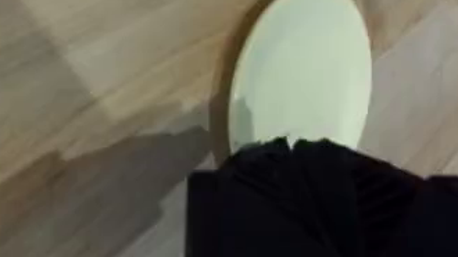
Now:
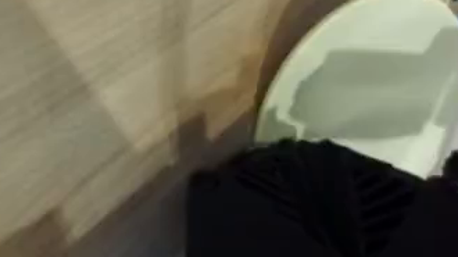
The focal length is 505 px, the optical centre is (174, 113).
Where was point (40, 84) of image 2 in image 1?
[41, 33]
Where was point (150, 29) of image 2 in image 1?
out of view
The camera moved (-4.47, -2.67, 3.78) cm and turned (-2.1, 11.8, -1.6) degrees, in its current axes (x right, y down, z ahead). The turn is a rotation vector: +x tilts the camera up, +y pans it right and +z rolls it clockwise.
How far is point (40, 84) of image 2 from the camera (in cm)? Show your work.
Match in image 1: (41, 33)
Lens distortion: small
With the camera's turn undone = (41, 33) rotated by (2.1, -11.8, 1.6) degrees = (-77, 1)
Parallax in x = -77 - 40 = -117 px
Pixels from centre = -77 - 174 = -251 px
Depth = (focal length * move right - pixels from centre * move ahead) / parallax = (505 * (-4.47) - (-251) * 3.78) / (-117) = (-2257.35 - (-948.78)) / (-117) = -1308.57 / (-117) = 11.2 cm
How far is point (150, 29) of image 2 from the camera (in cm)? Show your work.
Match in image 1: out of view, so can't triangulate
Estimated depth ≈ 13.6 cm
